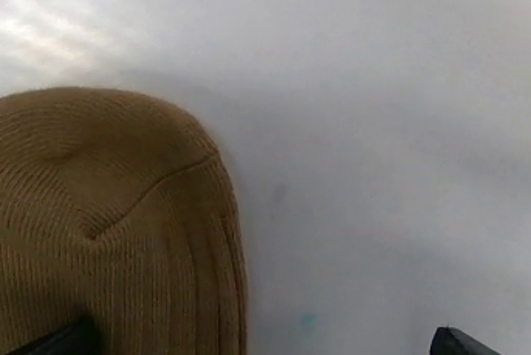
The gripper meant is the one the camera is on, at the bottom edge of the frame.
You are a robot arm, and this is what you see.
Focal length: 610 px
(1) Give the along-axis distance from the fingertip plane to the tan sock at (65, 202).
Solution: 0.015 m.
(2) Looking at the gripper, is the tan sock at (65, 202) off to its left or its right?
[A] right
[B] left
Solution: [B]
